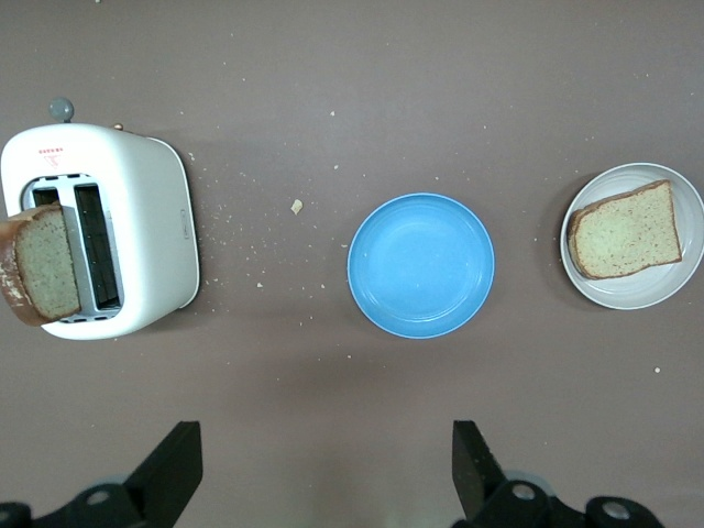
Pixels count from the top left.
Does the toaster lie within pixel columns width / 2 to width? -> no
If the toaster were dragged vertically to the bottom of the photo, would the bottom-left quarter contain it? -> yes
